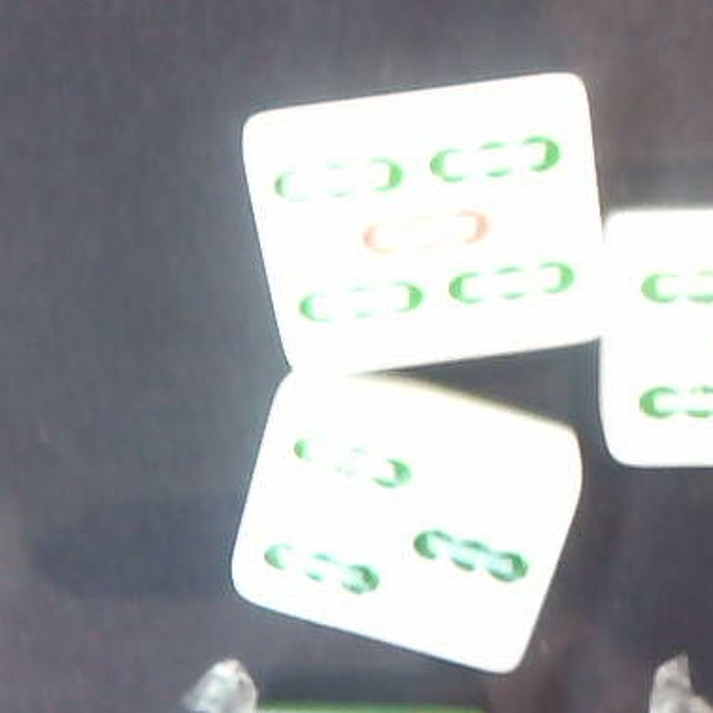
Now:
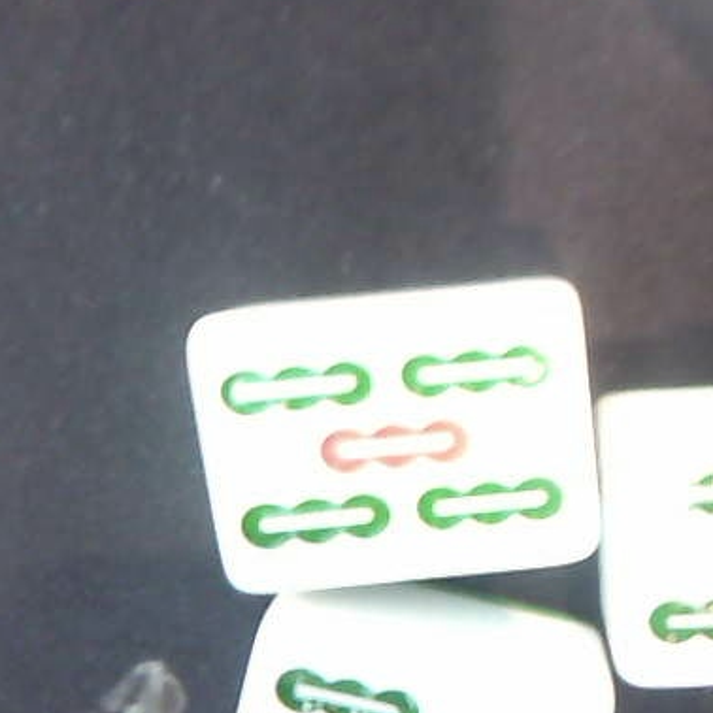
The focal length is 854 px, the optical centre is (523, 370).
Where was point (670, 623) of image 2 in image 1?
[657, 403]
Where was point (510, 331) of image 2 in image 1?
[526, 122]
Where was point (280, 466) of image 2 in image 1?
[326, 242]
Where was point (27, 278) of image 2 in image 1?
[100, 71]
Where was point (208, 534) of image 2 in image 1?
[264, 313]
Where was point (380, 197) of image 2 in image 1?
[418, 7]
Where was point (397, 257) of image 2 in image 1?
[432, 66]
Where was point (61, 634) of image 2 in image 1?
[132, 396]
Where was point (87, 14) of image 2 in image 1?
out of view
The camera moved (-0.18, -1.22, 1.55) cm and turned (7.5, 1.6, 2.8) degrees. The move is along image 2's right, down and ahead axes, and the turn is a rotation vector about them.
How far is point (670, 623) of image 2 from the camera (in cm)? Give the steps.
Match in image 1: (657, 403)
Lens distortion: small
With the camera's turn undone = (657, 403) rotated by (-7.5, -1.6, -2.8) degrees = (638, 510)
Disparity in y = 510 - 623 = -113 px
Pixels from centre = 510 - 370 = 140 px
Depth = (focal length × move down - pixels from centre × move ahead) / disparity = (854 × (-1.22) - 140 × 1.55) / (-113) = (-1041.88 - 217) / (-113) = -1258.88 / (-113) = 11.1 cm
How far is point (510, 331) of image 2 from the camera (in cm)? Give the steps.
Match in image 1: (526, 122)
Lens distortion: small
With the camera's turn undone = (526, 122) rotated by (-7.5, -1.6, -2.8) degrees = (493, 240)
Disparity in y = 240 - 331 = -91 px
Pixels from centre = 240 - 370 = -130 px
Depth = (focal length × move down - pixels from centre × move ahead) / disparity = (854 × (-1.22) - (-130) × 1.55) / (-91) = (-1041.88 - (-201.5)) / (-91) = -840.38 / (-91) = 9.2 cm
